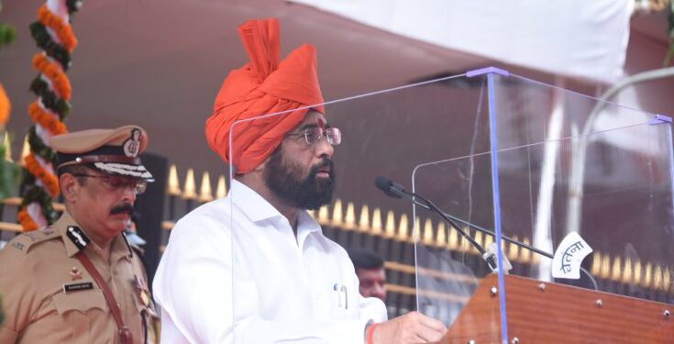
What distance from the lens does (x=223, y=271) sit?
524 centimetres

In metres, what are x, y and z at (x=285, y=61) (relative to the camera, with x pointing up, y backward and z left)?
(0.31, -5.84, 0.14)

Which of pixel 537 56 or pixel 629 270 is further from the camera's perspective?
pixel 537 56

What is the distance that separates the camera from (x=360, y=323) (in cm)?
468

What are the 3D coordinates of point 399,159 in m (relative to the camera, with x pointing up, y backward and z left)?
(0.03, -4.74, -0.14)

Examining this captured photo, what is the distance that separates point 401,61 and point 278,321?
5.73m

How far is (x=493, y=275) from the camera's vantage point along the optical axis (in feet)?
13.9

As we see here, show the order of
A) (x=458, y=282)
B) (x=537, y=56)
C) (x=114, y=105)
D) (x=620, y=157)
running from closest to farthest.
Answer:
(x=458, y=282), (x=620, y=157), (x=537, y=56), (x=114, y=105)

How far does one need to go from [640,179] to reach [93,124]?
734cm

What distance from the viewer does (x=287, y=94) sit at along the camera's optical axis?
5.58m

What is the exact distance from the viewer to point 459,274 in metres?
4.53

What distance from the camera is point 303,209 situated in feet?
17.0

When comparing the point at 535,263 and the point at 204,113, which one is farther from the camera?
the point at 204,113

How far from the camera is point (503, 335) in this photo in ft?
13.5

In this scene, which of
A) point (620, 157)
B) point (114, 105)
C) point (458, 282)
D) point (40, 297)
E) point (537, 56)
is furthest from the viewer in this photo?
point (114, 105)

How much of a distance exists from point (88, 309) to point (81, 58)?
4.04 m

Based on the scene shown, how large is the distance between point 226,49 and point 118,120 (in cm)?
174

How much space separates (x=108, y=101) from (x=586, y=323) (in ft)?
25.4

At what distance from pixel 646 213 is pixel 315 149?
0.94m

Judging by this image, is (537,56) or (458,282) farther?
(537,56)

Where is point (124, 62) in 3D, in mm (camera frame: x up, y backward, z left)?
(590, -11335, 1151)

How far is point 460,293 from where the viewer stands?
444cm

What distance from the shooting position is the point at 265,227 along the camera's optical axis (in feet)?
17.3
